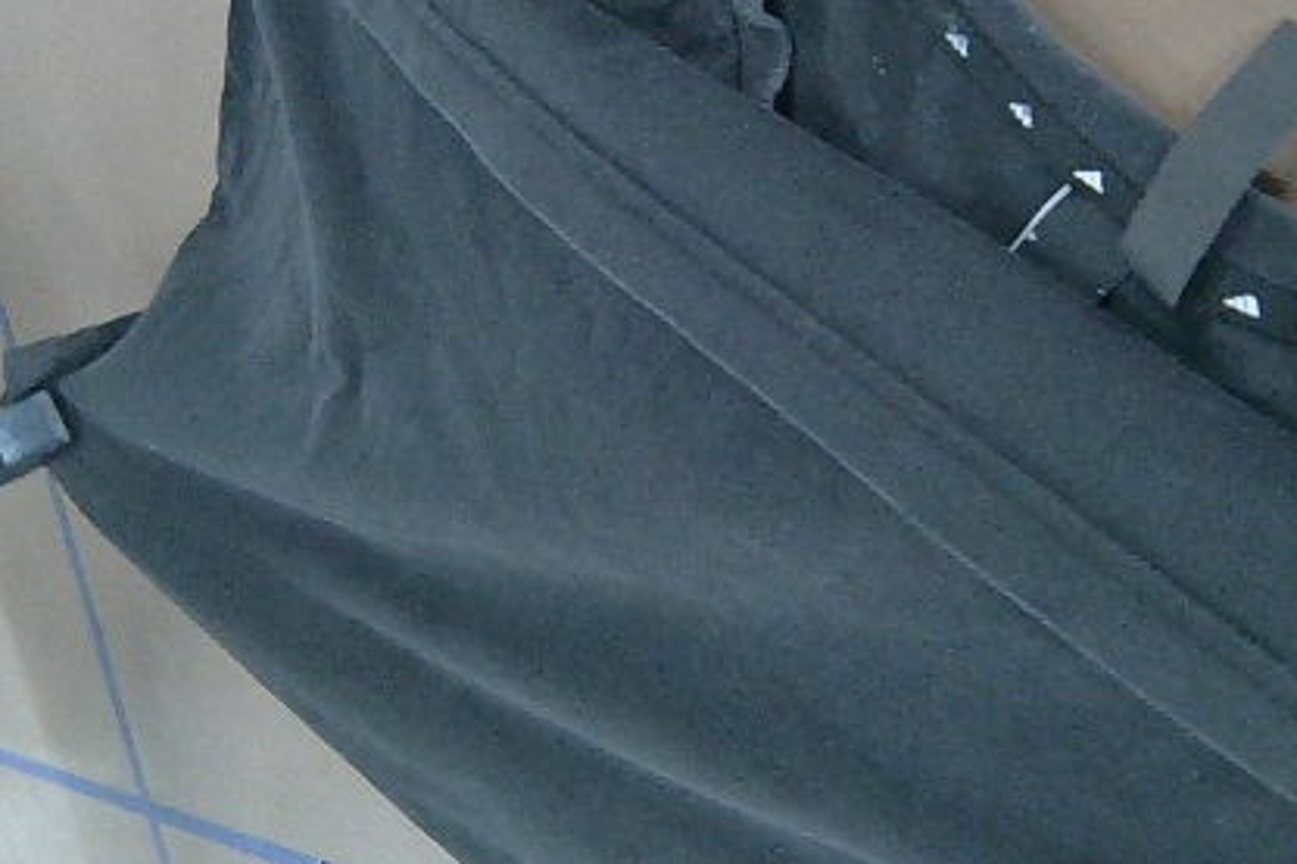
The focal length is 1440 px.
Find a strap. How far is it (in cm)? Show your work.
Pixel: (1292, 76)
Edges: (1192, 128), (1253, 176)
Apparent size = sqrt((1253 - 1192)^2 + (176 - 128)^2) = 78 px
Physical size: about 1.4 cm
Distance = focal length * physical size / apparent size = 1440 * 1.4 / 78 = 25.8 cm
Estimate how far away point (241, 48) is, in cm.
46.6
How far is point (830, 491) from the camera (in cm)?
33.1
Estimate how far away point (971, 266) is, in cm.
28.7
